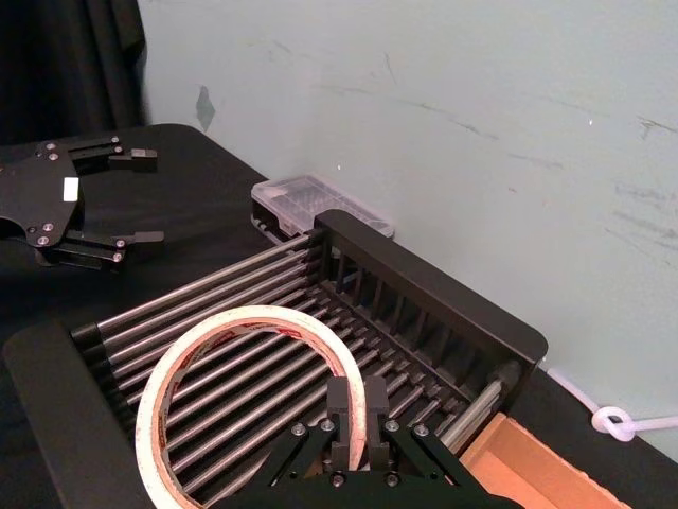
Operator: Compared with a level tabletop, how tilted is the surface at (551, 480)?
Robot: 88 degrees
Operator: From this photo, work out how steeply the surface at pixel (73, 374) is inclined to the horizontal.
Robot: 2 degrees
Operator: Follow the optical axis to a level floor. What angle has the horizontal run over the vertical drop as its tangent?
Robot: 55 degrees
